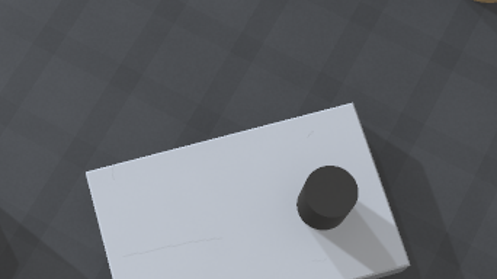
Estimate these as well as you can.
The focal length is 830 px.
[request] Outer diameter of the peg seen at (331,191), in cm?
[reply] 1.3
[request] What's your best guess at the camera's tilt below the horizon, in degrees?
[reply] 69
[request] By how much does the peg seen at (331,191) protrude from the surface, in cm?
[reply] 1.3
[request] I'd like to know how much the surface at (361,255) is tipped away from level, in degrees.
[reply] 0
